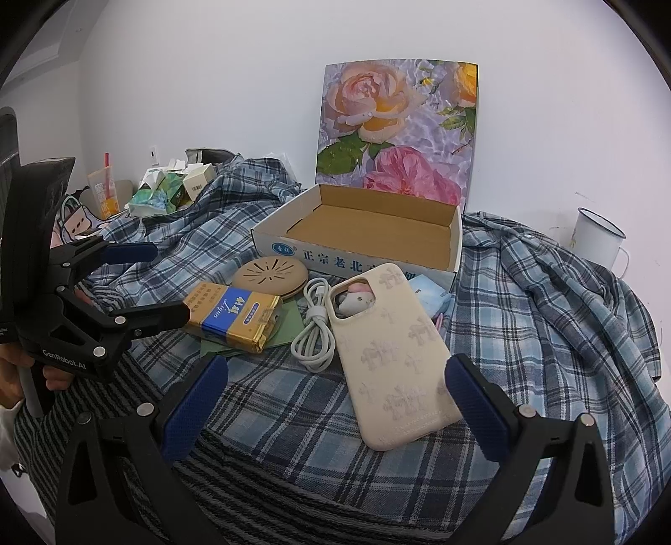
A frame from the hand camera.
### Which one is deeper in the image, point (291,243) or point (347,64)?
point (347,64)

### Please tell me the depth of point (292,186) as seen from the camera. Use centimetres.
48.4

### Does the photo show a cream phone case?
yes

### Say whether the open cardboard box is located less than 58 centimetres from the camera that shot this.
yes

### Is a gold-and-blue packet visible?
yes

